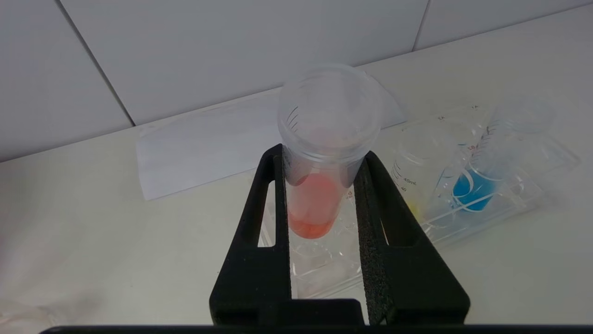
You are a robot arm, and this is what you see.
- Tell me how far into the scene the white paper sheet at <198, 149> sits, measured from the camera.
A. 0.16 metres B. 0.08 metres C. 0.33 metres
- C.
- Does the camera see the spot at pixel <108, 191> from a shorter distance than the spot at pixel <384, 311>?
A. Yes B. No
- B.
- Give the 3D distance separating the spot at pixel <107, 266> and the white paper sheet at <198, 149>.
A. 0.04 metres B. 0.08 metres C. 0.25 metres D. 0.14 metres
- D.
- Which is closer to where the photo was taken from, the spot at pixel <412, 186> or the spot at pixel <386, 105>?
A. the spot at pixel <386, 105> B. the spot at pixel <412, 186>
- B.
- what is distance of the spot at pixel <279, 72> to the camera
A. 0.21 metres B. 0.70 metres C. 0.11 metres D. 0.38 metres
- D.
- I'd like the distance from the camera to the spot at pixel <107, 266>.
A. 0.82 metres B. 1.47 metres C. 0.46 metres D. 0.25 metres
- D.
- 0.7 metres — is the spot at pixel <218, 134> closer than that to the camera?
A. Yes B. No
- A.
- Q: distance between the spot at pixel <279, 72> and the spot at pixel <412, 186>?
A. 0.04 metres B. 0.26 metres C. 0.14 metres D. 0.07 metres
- B.
